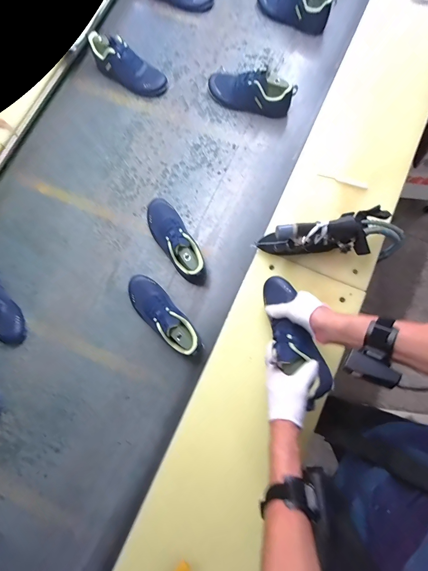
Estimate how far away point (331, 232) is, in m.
0.541
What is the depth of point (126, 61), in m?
0.777
